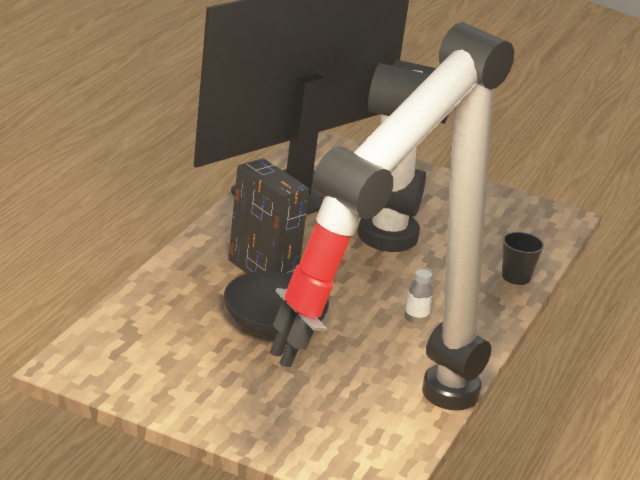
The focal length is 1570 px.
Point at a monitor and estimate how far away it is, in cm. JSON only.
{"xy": [290, 75], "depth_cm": 315.4}
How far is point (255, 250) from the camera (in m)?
2.986
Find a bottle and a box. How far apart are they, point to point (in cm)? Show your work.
Bottle: pixel (419, 298), depth ≈ 291.4 cm
Box: pixel (267, 218), depth ≈ 293.1 cm
Gap across the image ≈ 32.0 cm
Depth gap = 293.1 - 291.4 = 1.7 cm
Total distance = √(gap across the image² + depth gap²) = √(32.0² + 1.7²) = 32.0 cm
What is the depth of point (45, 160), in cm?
479.2
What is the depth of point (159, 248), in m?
4.415
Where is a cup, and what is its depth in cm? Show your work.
Position in the image: (520, 257)
Opposite edges: (521, 284), (524, 232)
Apparent size = √((524 - 521)² + (284 - 232)²) = 52 px
Actual size ≈ 10.7 cm
Depth = focal length × actual size / apparent size = 1570 × 10.7 / 52 = 323.1 cm
